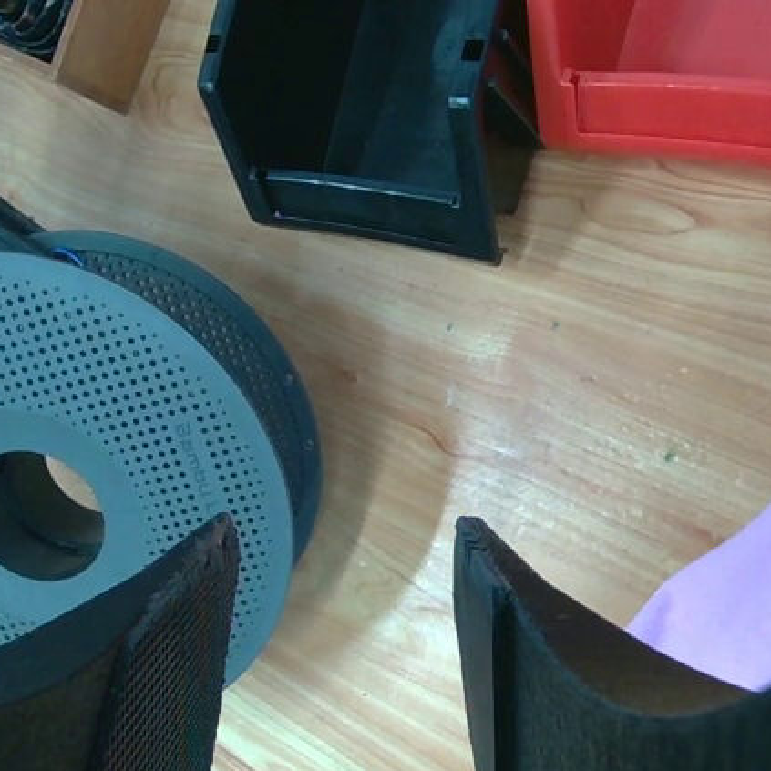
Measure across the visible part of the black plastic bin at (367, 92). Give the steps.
Actual size ~ 12.5 cm
Opposite edges: (217, 131), (534, 131)
Apparent size = 534 - 217 = 317 px
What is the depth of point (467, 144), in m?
0.26
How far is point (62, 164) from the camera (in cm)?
46.1
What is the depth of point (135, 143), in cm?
43.1
